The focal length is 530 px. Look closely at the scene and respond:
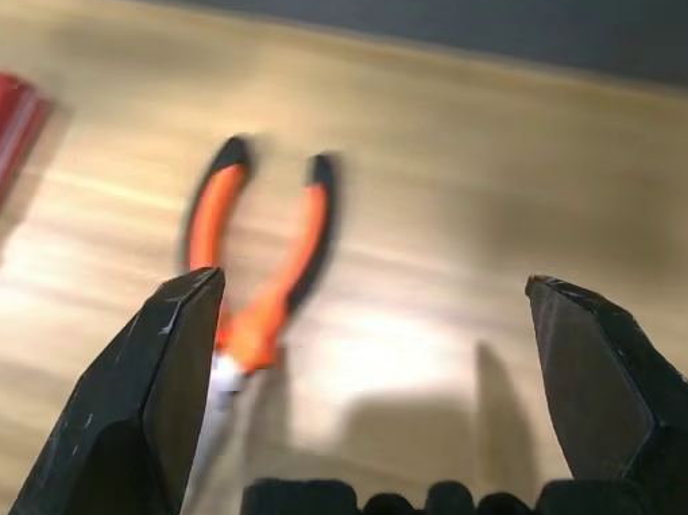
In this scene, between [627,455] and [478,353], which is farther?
[478,353]

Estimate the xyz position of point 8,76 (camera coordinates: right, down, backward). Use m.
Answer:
(-0.151, -0.082, -0.235)

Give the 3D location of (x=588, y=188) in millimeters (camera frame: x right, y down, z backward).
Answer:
(99, -28, -218)

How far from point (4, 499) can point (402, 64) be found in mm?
246

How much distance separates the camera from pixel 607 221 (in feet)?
0.699

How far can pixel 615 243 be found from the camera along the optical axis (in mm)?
210

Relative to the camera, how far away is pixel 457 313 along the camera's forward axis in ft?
0.683

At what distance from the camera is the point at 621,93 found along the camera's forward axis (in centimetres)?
23.0

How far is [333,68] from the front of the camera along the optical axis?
24.8cm

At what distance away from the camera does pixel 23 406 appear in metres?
0.213

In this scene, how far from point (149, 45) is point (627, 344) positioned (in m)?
0.254

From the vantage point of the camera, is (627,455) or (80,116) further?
(80,116)

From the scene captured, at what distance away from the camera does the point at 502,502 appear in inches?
2.48

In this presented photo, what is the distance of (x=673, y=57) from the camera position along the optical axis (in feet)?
0.713

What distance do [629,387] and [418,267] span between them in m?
0.132

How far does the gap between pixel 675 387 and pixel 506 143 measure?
161mm

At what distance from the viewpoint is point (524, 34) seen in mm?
225

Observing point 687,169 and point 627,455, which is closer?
point 627,455

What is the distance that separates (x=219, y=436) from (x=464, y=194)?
137 millimetres

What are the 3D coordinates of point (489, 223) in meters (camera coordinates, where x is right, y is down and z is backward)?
(0.059, -0.014, -0.218)

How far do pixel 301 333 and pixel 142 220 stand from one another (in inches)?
3.49
